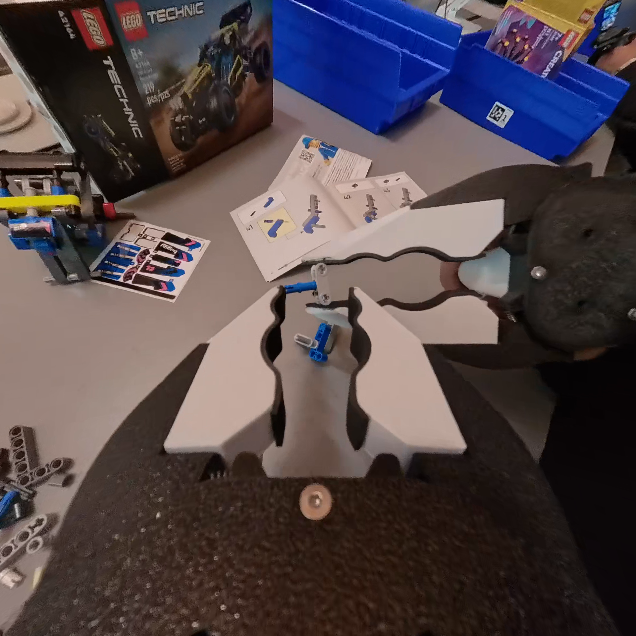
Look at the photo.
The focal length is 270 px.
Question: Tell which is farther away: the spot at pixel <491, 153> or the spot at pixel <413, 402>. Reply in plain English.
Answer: In this photo, of the spot at pixel <491, 153> and the spot at pixel <413, 402>, the more distant one is the spot at pixel <491, 153>.

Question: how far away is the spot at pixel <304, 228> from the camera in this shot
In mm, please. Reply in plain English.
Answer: The image puts the spot at pixel <304, 228> at a depth of 277mm.

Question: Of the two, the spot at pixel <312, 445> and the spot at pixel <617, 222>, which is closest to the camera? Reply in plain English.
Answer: Out of the spot at pixel <312, 445> and the spot at pixel <617, 222>, closest to the camera is the spot at pixel <617, 222>.

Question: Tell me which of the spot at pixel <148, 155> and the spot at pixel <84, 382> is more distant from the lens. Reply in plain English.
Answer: Comparing the spot at pixel <84, 382> and the spot at pixel <148, 155>, the more distant object is the spot at pixel <148, 155>.

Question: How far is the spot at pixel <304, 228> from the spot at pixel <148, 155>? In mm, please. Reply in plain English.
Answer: The spot at pixel <148, 155> lies at a distance from the spot at pixel <304, 228> of about 175mm.

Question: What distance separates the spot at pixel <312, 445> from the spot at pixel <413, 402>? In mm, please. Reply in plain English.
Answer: The vector from the spot at pixel <312, 445> to the spot at pixel <413, 402> has a length of 146mm.

